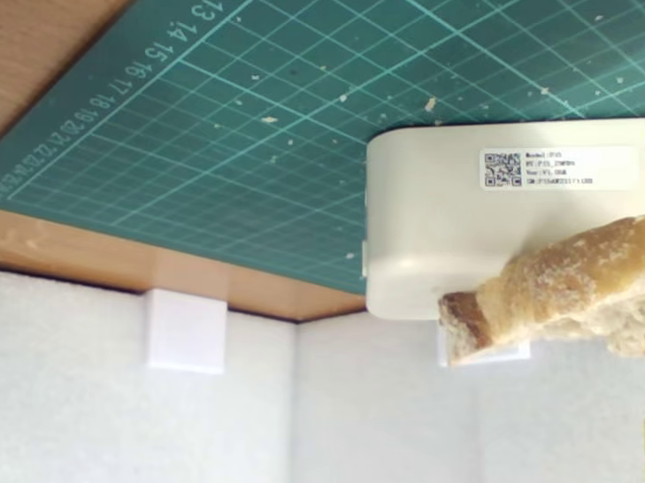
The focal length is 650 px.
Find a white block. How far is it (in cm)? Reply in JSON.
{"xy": [187, 318], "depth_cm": 56.8}
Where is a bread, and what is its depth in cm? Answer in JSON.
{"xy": [627, 283], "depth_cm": 20.1}
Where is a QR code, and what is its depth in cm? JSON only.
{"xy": [502, 162], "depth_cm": 25.9}
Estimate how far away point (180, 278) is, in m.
0.52
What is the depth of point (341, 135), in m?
0.28
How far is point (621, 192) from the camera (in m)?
0.25
